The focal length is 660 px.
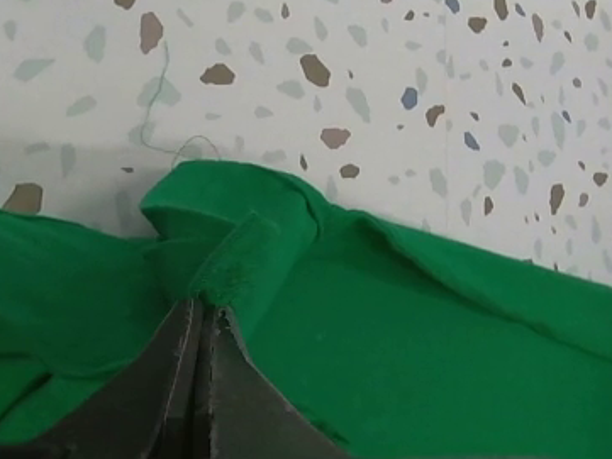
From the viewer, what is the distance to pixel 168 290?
0.919ft

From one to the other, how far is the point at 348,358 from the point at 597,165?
0.279m

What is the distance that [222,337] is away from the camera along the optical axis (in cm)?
11.8

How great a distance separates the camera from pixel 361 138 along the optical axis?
0.378 metres

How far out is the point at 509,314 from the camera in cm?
42.5

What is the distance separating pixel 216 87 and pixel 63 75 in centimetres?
7.7

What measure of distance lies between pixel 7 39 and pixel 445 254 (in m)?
0.263

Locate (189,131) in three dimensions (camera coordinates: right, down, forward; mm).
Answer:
(-56, -47, 313)

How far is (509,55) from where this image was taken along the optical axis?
46.5 cm

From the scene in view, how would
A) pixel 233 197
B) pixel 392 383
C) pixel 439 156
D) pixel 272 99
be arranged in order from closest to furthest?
pixel 233 197 → pixel 272 99 → pixel 392 383 → pixel 439 156

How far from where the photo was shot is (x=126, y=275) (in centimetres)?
27.7

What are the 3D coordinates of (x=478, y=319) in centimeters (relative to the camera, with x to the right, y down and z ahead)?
(10.4, 5.4, 41.7)

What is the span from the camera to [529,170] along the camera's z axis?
0.467 m

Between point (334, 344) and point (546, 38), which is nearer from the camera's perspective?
point (334, 344)

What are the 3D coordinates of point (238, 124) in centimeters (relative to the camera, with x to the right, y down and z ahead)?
(-3.4, -5.3, 33.0)

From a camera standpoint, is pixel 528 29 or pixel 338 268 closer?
pixel 338 268

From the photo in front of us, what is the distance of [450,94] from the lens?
42.6 centimetres

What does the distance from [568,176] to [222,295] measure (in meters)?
0.401

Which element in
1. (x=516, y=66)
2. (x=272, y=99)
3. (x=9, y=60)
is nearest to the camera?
(x=9, y=60)

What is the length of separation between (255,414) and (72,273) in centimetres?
19.7

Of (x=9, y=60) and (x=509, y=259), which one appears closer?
(x=9, y=60)

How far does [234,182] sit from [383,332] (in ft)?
0.416

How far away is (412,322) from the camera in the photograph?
38.5 centimetres
